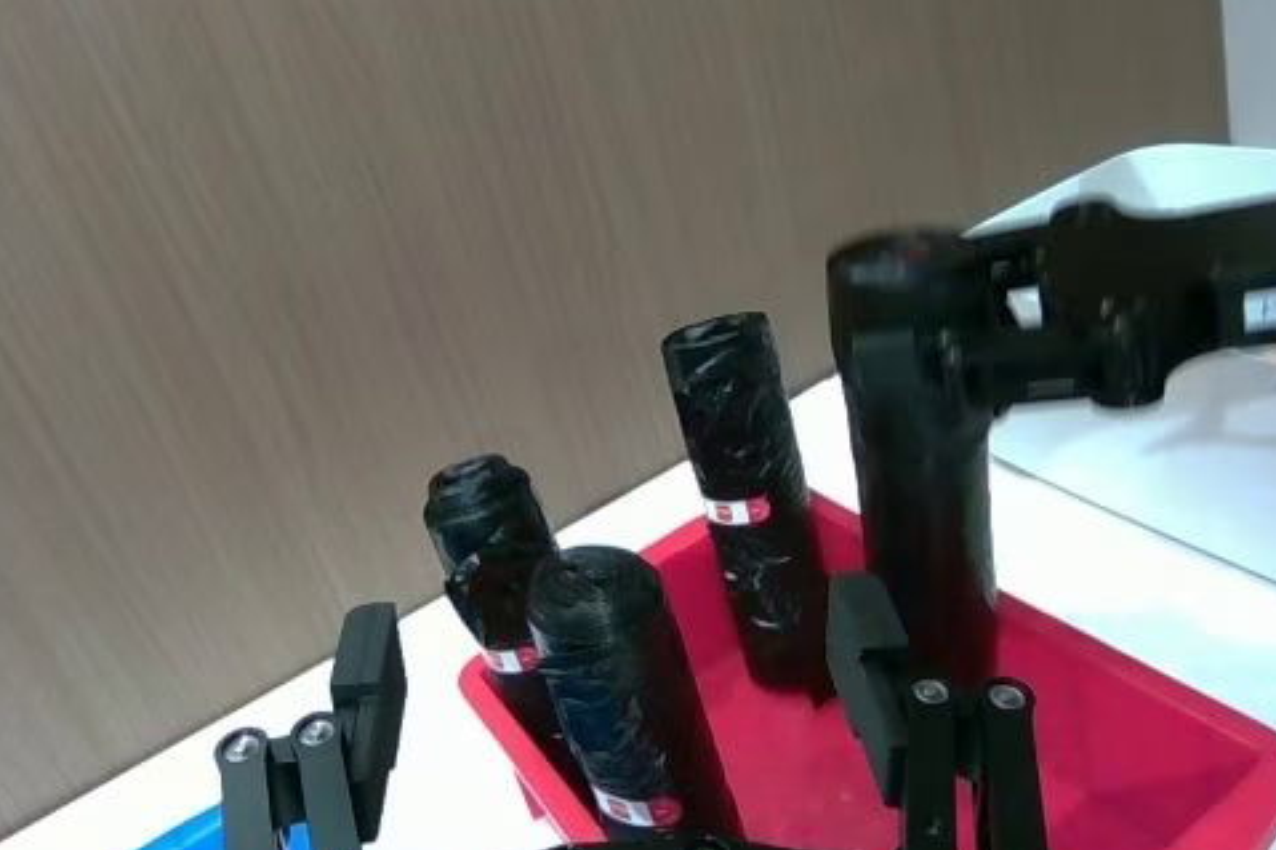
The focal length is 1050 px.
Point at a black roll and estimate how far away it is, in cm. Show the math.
Position in the image: (606, 632)
Endpoints: (562, 721), (694, 679)
Apparent span = √((694 - 562)² + (721 - 679)²) = 139 px
True span ≈ 4.1 cm
Distance = focal length · true span / apparent span = 1050 · 4.1 / 139 = 31.0 cm
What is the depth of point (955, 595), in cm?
33.5
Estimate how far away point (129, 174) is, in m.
0.492
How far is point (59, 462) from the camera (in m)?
0.501
